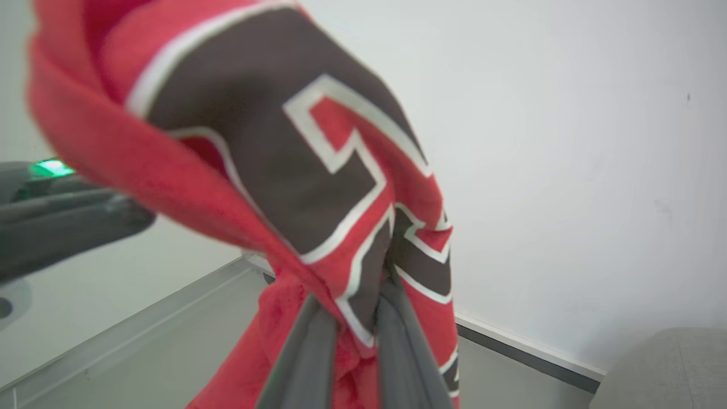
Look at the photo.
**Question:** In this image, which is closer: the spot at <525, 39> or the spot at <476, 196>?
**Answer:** The spot at <525, 39>.

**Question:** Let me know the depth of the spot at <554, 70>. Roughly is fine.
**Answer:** 417 mm.

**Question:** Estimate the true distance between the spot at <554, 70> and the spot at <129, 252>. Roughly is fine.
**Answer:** 1155 mm.

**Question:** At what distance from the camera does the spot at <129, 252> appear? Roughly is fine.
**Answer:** 844 mm.

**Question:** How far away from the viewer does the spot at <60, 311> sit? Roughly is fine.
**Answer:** 745 mm.

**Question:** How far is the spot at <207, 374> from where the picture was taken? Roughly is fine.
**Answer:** 751 mm.

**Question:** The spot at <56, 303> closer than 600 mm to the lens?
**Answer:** No.

